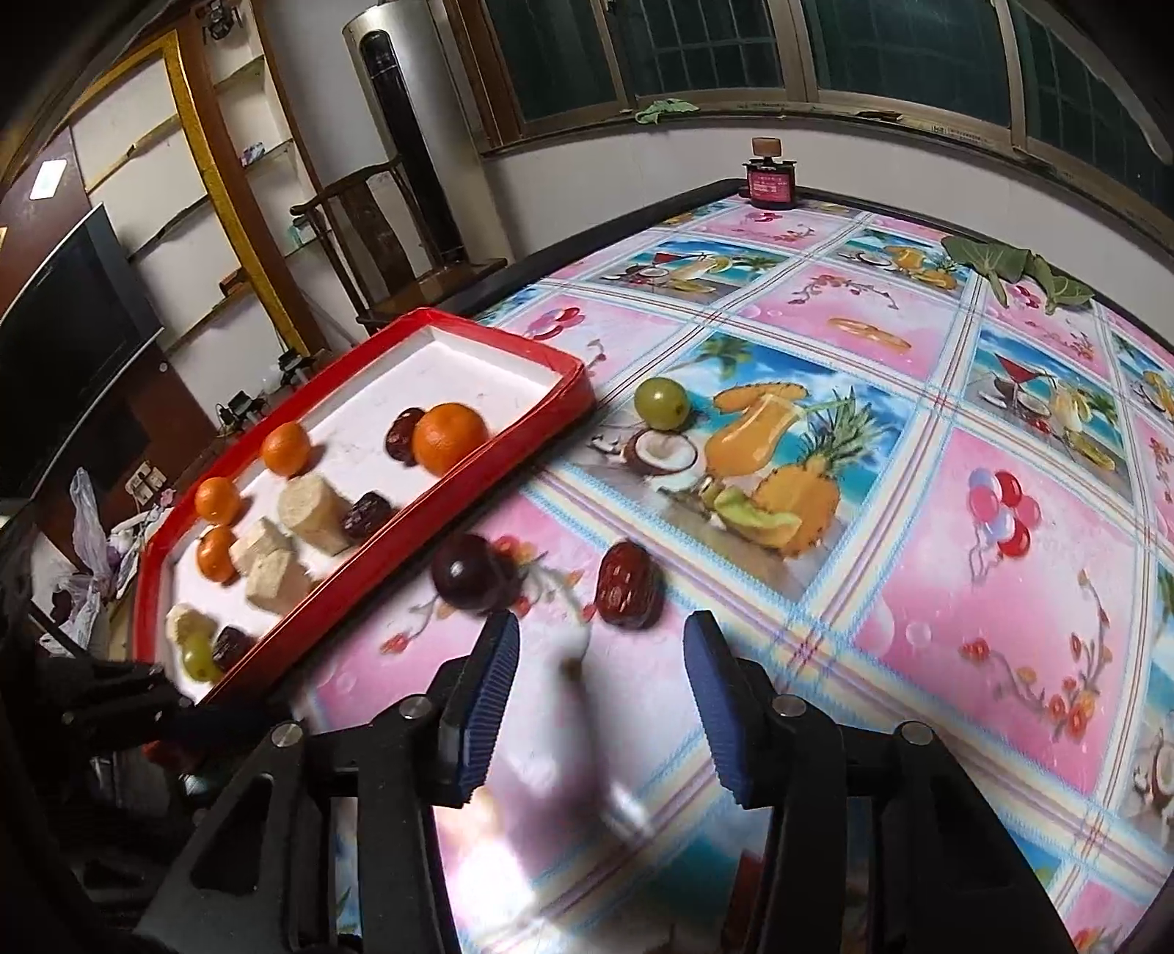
Operator: Under the rule 'ignore the wrinkled red date at <629, 591> unless it is the nearer of it and the dark red date at <397, 442> to the lens', is the wrinkled red date at <629, 591> ignored? Format: JSON
Robot: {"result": "no"}
Operator: To make the green grape at <662, 402> bump the dark red date at <397, 442> by a sideways shove, should the shove go leftward or rightward, as the camera sees it? Format: JSON
Robot: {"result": "leftward"}
Operator: If this photo were printed on thin paper and viewed through the back against a light, would the dark red date at <397, 442> appear to the left or right of the wrinkled red date at <629, 591>? Format: JSON
Robot: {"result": "right"}
Operator: Rotate this image 180 degrees: would the wrinkled red date at <629, 591> then appear higher than the dark red date at <397, 442>? Format: JSON
Robot: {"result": "yes"}
